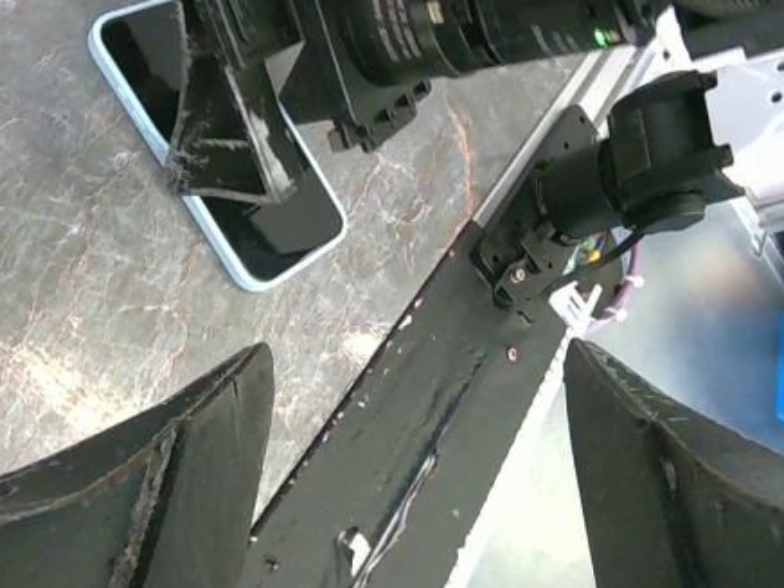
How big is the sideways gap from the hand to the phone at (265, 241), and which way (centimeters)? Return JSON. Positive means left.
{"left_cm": 8.0}
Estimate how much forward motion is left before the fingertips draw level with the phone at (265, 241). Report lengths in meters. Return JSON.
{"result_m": 0.160}
